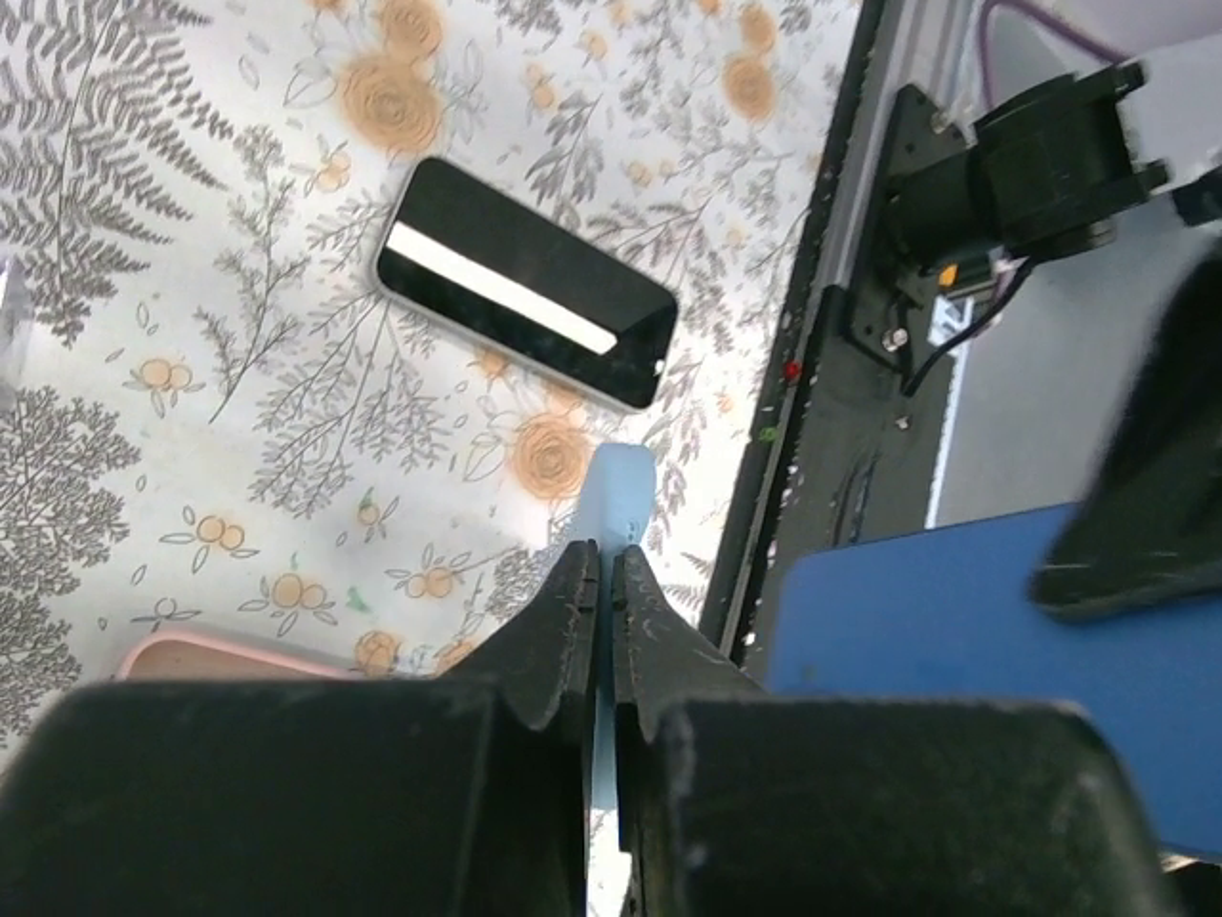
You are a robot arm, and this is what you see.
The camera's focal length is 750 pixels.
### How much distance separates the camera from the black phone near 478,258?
33.3cm

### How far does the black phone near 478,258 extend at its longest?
14.4cm

